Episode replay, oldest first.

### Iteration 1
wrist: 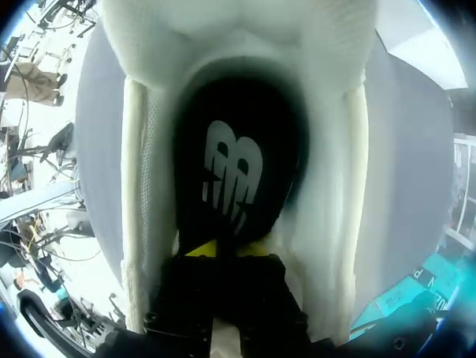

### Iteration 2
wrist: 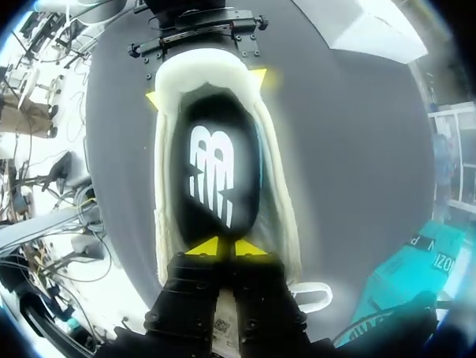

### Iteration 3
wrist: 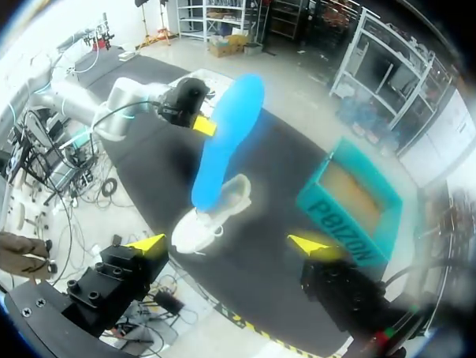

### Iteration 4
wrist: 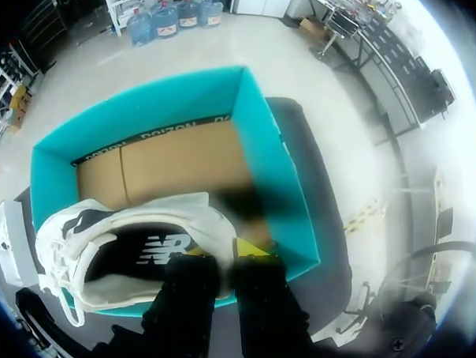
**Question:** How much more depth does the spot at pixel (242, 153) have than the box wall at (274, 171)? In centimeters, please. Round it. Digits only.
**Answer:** 10

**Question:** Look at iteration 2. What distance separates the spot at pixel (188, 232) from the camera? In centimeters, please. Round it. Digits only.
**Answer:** 11

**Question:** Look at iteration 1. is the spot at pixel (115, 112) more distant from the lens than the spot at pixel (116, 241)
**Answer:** No.

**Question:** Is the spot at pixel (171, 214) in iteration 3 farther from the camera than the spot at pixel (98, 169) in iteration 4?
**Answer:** Yes.

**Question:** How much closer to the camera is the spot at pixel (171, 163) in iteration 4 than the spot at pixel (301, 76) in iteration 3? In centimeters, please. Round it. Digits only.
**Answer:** 219

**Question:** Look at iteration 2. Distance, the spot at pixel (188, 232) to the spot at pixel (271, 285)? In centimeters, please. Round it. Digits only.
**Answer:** 7

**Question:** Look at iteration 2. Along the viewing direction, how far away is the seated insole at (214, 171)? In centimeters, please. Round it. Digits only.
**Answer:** 10

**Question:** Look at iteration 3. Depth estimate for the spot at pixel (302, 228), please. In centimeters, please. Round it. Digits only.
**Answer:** 51

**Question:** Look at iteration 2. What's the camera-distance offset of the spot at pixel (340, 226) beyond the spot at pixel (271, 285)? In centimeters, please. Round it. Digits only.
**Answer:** 12

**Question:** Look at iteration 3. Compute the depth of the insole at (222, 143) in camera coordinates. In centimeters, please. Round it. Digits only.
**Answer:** 26

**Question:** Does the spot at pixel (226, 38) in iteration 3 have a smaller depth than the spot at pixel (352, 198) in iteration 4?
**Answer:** No.

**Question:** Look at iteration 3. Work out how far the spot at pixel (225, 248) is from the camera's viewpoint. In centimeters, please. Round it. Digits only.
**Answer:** 47

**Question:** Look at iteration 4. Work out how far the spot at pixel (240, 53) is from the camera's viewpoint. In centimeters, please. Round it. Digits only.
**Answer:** 138

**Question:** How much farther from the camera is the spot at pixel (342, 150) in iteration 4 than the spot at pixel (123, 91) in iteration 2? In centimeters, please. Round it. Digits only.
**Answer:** 120

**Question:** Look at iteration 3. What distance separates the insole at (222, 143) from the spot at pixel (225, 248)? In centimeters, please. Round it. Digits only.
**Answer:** 33

